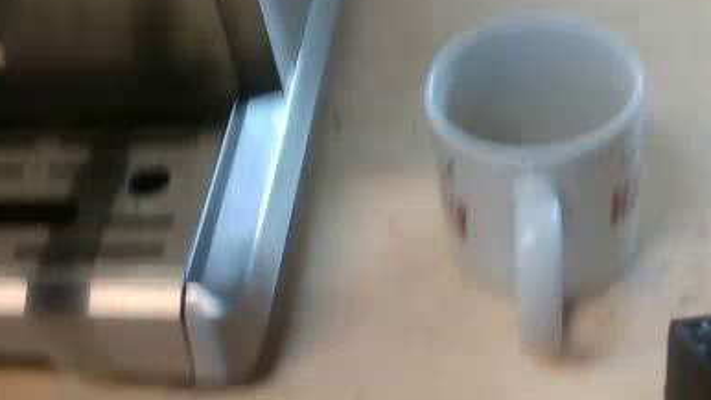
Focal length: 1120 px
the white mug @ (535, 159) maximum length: 132mm.
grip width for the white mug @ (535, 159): 76mm.
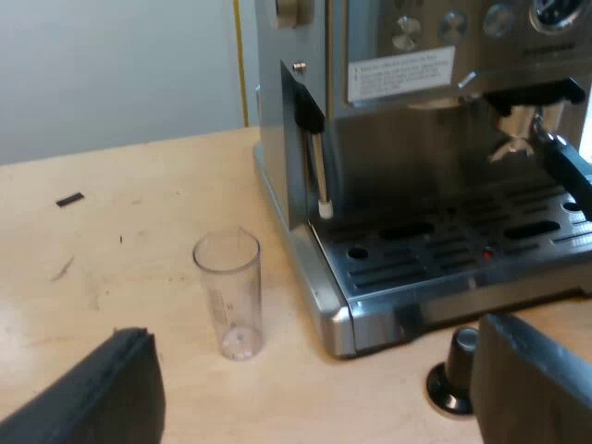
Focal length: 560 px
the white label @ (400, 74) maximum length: 67mm.
